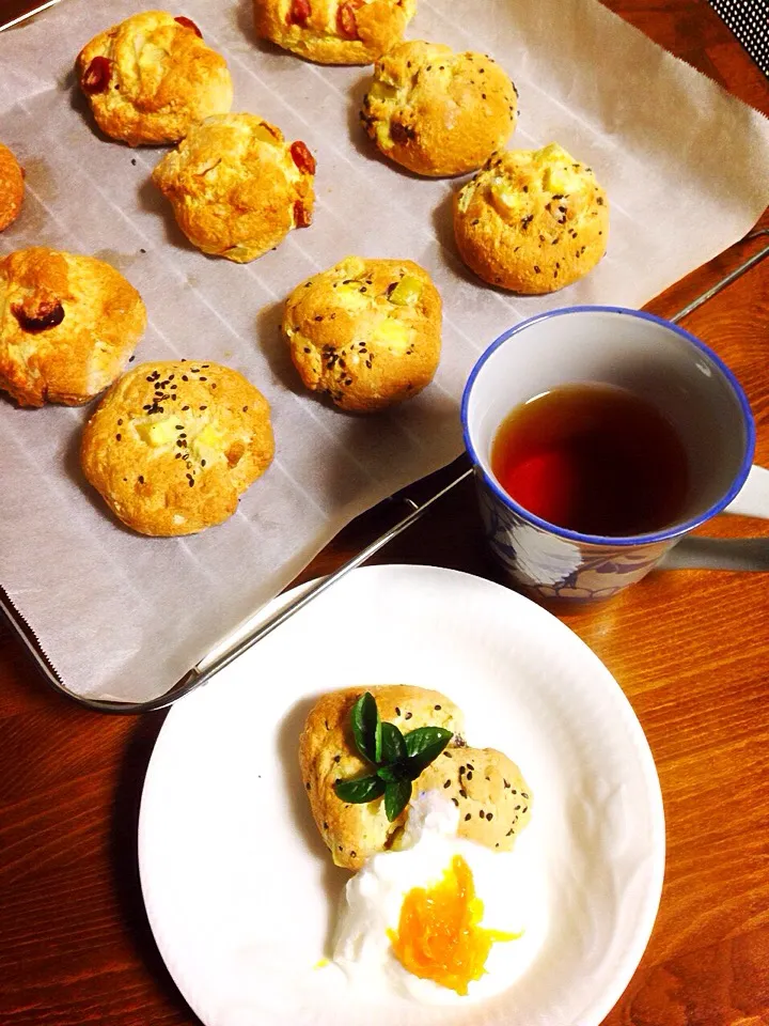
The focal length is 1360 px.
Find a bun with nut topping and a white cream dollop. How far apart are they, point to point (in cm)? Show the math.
Bun with nut topping: pixel (238, 185), depth ≈ 51.1 cm
White cream dollop: pixel (427, 869), depth ≈ 40.8 cm
Difference across the image ≈ 24.0 cm
Depth difference = 51.1 − 40.8 = 10.3 cm
Distance = √(difference across the image² + depth difference²) = √(24.0² + 10.3²) = 26.1 cm
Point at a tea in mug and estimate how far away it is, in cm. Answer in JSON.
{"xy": [594, 461], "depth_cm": 43.8}
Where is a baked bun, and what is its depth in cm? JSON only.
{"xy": [176, 446], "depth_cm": 47.0}
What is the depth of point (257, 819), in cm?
43.4
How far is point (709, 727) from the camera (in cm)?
45.5
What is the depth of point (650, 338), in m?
0.413
